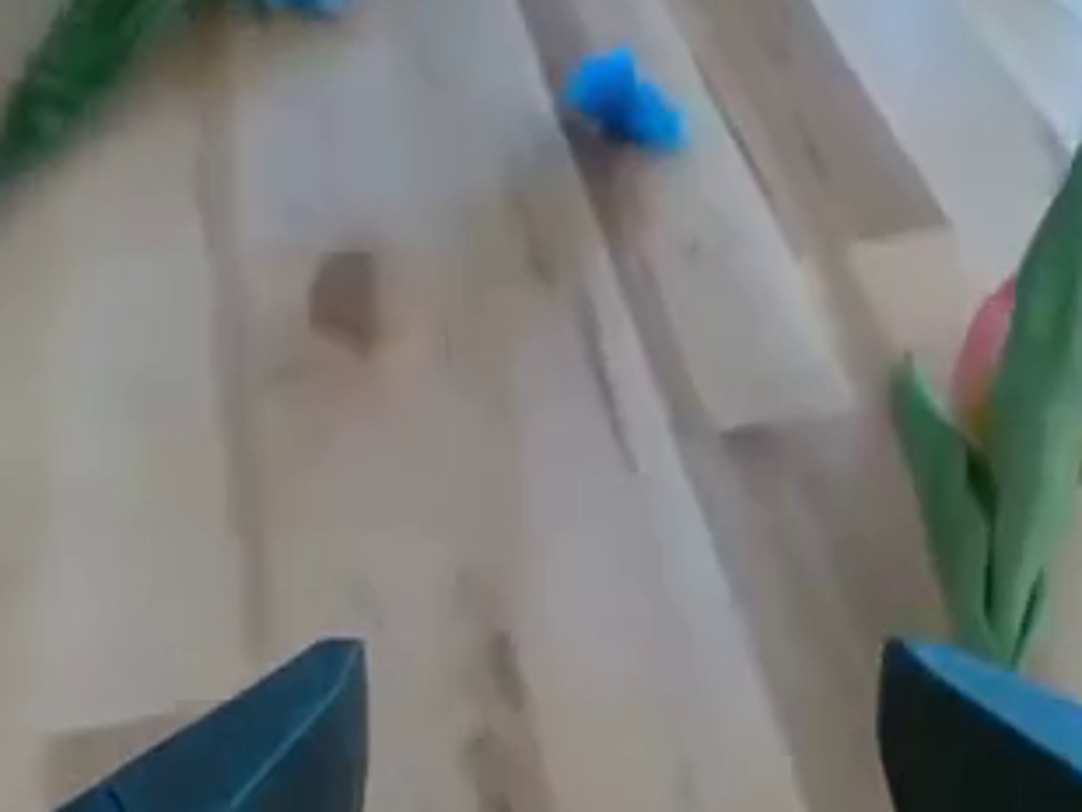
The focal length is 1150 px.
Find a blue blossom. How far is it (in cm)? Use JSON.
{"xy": [618, 103], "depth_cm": 30.3}
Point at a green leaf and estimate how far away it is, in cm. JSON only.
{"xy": [1052, 351], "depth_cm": 21.5}
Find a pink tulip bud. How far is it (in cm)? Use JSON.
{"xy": [989, 327], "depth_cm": 23.2}
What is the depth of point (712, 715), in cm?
21.3
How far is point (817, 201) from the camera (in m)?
0.29
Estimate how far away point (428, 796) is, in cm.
20.4
